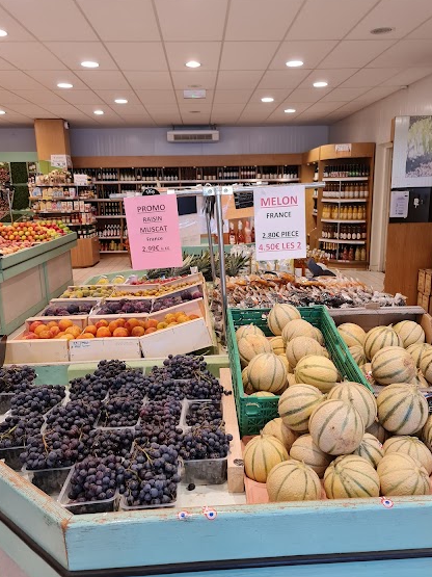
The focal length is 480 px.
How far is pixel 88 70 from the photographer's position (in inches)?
266

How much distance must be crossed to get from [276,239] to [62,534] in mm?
1441

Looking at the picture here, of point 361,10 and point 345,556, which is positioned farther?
point 361,10

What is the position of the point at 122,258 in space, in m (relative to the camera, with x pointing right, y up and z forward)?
(-2.54, 0.81, 13.17)

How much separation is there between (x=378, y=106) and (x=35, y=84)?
6.37 m

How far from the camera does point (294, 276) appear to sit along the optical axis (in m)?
4.44

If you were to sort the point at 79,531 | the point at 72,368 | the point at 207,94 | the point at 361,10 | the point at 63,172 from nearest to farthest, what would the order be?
the point at 79,531, the point at 72,368, the point at 361,10, the point at 207,94, the point at 63,172

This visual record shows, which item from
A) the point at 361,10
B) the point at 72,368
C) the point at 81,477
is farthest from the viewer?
the point at 361,10

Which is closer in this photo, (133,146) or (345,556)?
(345,556)

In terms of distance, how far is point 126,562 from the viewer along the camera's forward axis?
1.06 m

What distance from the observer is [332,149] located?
403 inches

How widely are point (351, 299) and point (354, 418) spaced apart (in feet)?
6.29

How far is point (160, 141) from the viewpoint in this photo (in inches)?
525

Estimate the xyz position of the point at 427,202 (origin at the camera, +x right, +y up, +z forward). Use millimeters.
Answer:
(2744, 1117, 6265)

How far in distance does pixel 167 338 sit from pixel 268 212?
852 mm

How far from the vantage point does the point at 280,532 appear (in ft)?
3.46

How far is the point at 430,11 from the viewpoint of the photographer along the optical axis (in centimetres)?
466

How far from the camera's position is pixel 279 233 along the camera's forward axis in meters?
2.13

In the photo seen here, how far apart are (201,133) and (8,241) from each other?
7067 mm

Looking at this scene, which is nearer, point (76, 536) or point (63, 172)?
point (76, 536)

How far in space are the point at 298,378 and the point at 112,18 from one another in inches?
177

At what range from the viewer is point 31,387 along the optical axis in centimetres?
200

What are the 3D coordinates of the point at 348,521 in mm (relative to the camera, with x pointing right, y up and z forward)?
(293, -515, 1053)
